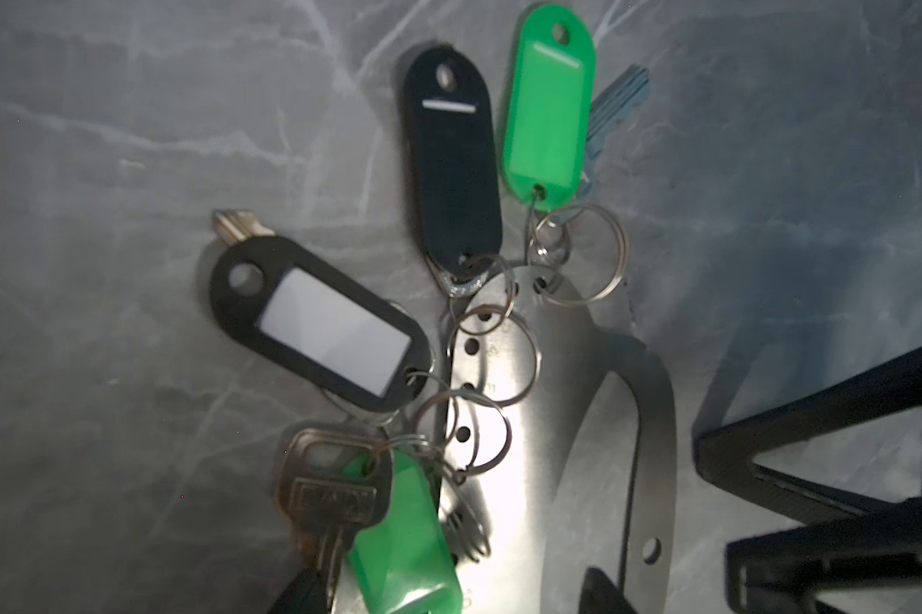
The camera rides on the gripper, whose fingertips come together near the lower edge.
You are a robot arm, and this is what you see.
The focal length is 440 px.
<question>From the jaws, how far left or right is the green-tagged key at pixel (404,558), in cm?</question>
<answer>1.0 centimetres left</answer>
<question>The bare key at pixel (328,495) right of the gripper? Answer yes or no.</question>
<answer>no</answer>
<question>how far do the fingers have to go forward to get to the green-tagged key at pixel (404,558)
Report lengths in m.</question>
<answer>approx. 0.010 metres</answer>
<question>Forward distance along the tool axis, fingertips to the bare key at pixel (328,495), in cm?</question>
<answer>approx. 1.3 centimetres</answer>
